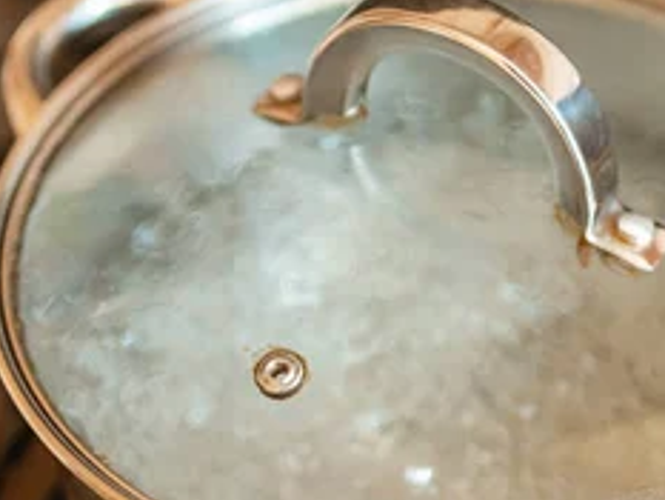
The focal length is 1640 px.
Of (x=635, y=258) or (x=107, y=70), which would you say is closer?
(x=635, y=258)

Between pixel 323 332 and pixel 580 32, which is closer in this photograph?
pixel 323 332

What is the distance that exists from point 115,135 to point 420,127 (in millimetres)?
110

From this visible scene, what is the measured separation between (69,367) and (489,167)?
0.16 metres

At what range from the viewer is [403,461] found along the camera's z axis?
0.49m

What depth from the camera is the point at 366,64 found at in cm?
54

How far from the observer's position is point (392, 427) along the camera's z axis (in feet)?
1.62

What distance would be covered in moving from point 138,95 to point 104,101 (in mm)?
13

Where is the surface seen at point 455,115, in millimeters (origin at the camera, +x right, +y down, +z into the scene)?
(44, -48, 592)

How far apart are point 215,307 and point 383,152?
86 mm

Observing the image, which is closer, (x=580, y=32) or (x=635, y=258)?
(x=635, y=258)

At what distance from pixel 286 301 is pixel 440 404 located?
0.07 meters

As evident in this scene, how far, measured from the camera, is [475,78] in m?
0.61

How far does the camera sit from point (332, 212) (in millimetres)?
558

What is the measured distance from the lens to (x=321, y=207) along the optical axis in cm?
56

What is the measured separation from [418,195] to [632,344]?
96mm

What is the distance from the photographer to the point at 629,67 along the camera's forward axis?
0.60m

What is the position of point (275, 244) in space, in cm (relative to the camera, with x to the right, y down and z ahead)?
(-2, 0, 55)

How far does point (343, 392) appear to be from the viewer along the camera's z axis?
51 centimetres

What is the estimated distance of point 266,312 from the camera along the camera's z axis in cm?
53

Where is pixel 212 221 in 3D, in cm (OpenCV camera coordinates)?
(-4, -1, 56)
